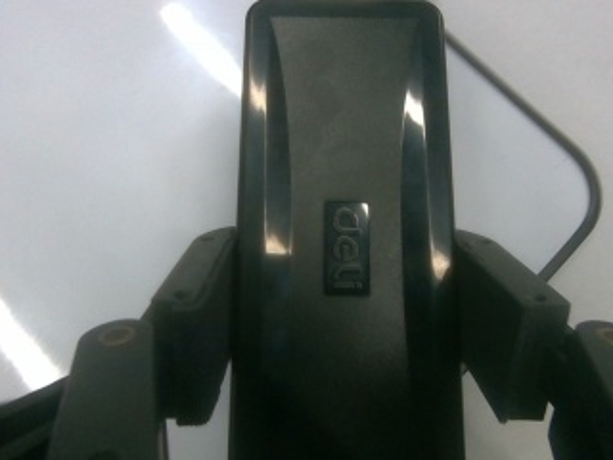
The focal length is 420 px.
(1) Please compare the surface at column 374, row 52 and the surface at column 535, row 407 and say which is nearer to the camera.
Solution: the surface at column 535, row 407
(2) depth from camera for the surface at column 426, row 129
Use centimeters.
Solution: 8.8 cm
(3) At what distance from the camera does the surface at column 359, row 395 appear? Use centimeters.
Solution: 7.8 cm
(4) How much distance separates the camera from the surface at column 523, row 414? Use centimeters.
Solution: 7.1 cm
(5) Compute the depth of the surface at column 445, row 173 in camera coordinates. Use centimeters.
Solution: 8.7 cm
